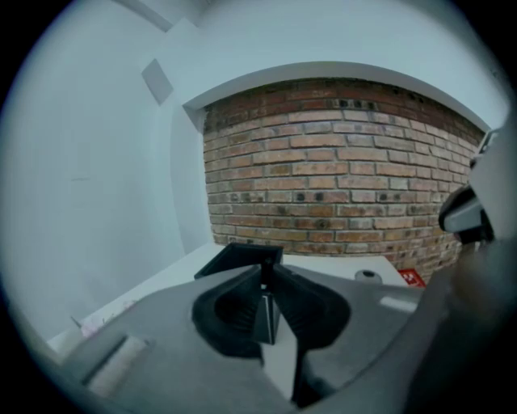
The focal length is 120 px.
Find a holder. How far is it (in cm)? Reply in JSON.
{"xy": [238, 252], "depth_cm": 18.4}
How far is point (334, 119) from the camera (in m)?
0.396
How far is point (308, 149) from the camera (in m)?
0.453
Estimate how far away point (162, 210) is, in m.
0.471
